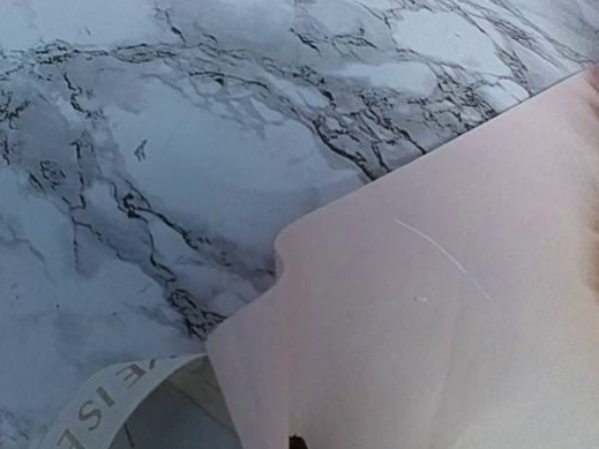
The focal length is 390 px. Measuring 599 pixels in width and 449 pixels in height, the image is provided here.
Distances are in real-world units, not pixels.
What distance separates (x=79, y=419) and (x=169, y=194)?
0.08 m

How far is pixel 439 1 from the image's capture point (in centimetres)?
16.9

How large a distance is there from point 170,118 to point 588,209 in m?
0.17

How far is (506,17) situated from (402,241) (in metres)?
0.15

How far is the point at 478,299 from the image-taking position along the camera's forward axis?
117mm

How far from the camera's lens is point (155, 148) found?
0.13m

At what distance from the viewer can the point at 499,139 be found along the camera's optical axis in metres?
0.14

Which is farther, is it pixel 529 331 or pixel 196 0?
pixel 196 0

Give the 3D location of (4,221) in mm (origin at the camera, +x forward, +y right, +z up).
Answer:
(112, -105, 3)

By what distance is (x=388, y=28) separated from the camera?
15.6 centimetres

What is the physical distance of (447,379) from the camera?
0.354 ft

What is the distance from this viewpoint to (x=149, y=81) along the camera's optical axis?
135mm

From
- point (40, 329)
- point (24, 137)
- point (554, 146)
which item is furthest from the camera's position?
point (554, 146)

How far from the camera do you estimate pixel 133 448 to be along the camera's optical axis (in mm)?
93

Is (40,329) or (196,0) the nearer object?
(40,329)

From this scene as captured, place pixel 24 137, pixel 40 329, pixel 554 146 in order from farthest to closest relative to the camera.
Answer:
pixel 554 146, pixel 24 137, pixel 40 329

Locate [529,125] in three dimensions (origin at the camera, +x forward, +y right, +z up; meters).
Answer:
(0.146, 0.099, 0.044)

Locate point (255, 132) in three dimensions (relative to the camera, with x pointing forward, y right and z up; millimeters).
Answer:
(131, -15, 32)

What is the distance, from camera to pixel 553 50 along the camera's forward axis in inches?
6.71

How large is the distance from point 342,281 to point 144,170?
74 millimetres

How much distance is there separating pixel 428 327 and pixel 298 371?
0.04m

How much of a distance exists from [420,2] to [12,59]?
0.645ft

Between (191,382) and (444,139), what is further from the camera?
(444,139)
